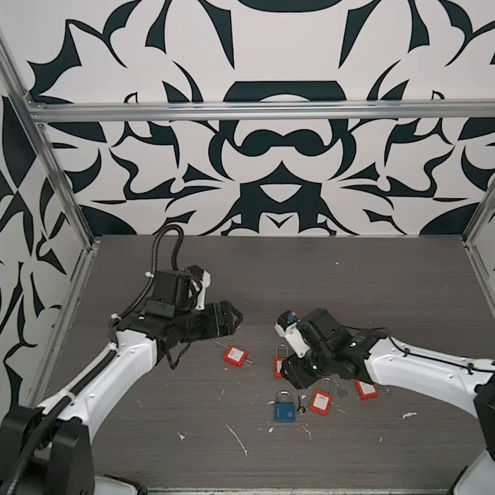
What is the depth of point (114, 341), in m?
0.568
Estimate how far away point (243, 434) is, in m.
0.868
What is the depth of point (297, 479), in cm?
81.1
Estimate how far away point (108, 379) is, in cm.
51.1
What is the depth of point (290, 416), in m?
0.880
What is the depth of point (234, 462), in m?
0.828
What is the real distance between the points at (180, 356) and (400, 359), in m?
0.396
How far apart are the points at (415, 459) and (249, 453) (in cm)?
34.5
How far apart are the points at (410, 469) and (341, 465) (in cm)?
13.8
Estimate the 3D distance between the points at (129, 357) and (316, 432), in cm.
48.9
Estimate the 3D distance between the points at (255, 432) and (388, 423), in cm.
29.0
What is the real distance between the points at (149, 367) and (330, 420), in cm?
45.9
